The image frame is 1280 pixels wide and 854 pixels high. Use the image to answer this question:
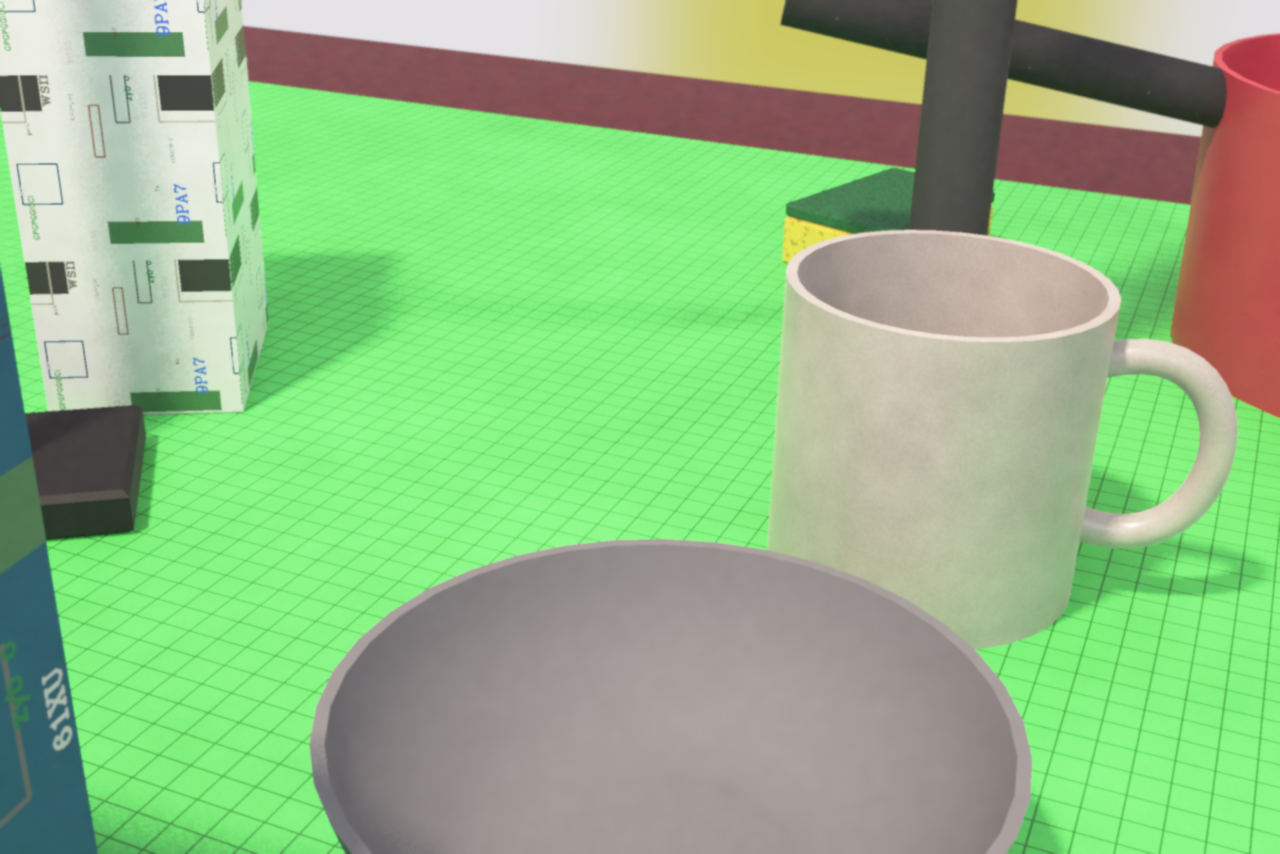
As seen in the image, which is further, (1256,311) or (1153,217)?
(1153,217)

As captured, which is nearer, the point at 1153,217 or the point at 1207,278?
the point at 1207,278

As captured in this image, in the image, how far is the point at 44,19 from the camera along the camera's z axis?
473mm

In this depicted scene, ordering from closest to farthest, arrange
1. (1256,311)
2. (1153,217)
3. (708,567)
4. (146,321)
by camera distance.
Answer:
(708,567) < (146,321) < (1256,311) < (1153,217)

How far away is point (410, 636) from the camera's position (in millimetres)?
344

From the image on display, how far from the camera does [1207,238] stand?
0.580 m

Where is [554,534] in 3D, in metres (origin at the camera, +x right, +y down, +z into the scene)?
(-0.026, 0.033, 0.464)

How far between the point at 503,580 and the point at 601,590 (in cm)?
2.6

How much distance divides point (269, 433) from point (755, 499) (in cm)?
17.2

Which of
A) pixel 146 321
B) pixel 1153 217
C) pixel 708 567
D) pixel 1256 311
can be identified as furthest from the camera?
pixel 1153 217

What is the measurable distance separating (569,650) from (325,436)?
187mm

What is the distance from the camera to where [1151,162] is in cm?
429.8

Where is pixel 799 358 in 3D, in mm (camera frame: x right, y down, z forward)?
(43, -19, 405)

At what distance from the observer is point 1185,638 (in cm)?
41.9

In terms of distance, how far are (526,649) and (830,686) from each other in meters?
0.074

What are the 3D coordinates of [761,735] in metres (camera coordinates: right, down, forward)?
(0.029, 0.074, 0.360)

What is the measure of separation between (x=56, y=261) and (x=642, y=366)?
216 mm

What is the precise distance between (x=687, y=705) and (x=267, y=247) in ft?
1.363

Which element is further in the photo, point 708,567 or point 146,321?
point 146,321

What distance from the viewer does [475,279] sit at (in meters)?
0.672

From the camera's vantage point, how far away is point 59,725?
0.231 metres

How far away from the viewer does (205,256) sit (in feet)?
1.679

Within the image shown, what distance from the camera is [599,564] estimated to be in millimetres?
372
